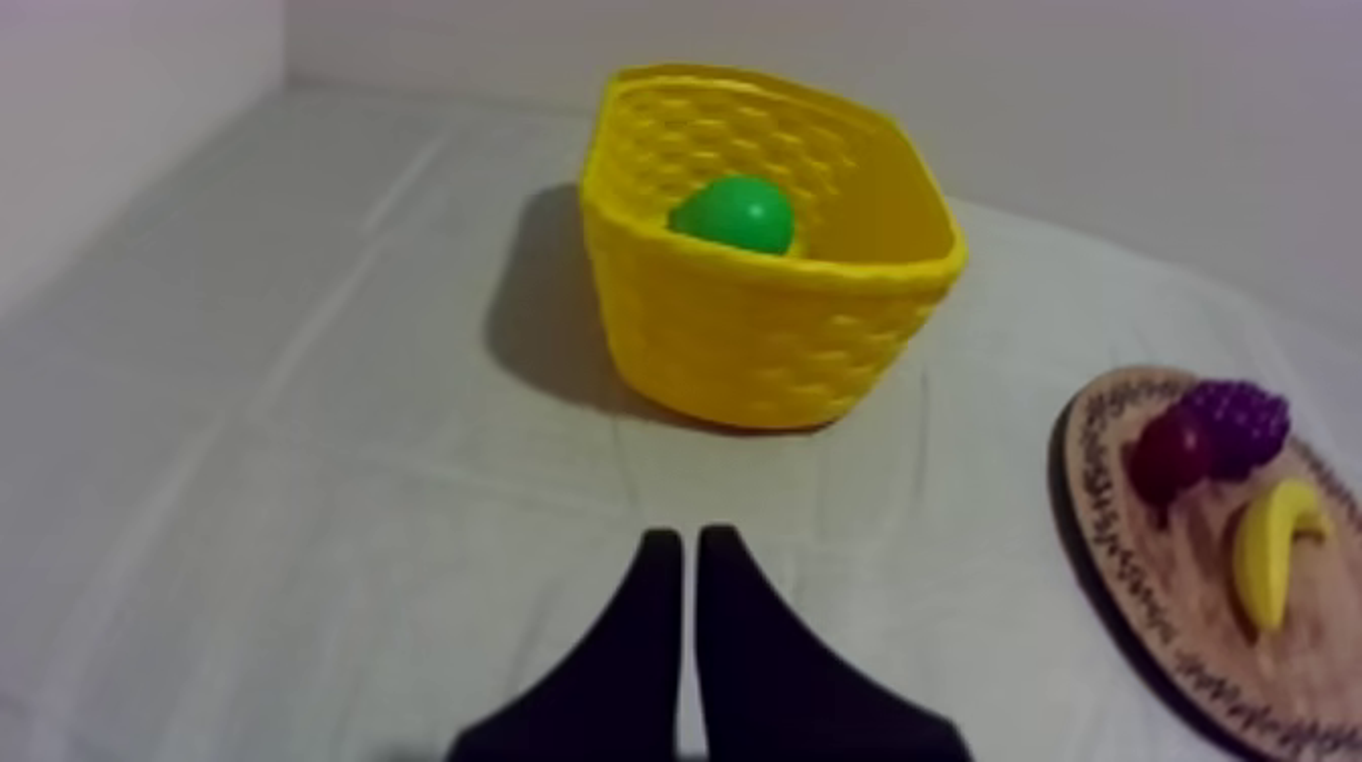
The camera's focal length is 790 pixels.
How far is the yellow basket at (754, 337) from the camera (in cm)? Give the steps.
Real size ≈ 16.8 cm
Edge pixels: (583, 205), (936, 303)
Apparent size = √((936 - 583)² + (303 - 205)²) = 366 px
Depth = focal length × real size / apparent size = 790 × 16.8 / 366 = 36.3 cm
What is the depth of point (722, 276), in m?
0.321
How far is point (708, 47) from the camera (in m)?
0.620
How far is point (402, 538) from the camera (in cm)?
32.2
